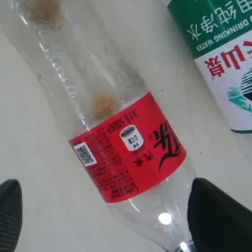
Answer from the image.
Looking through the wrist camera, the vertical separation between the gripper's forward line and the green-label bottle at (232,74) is 43 millimetres up.
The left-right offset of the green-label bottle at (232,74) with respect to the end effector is 72 millimetres to the right.
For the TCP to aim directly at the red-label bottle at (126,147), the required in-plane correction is 12 millimetres to the right and 5 millimetres up.
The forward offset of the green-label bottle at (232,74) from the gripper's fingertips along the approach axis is 56 millimetres.
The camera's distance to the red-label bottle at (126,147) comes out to 156 millimetres.
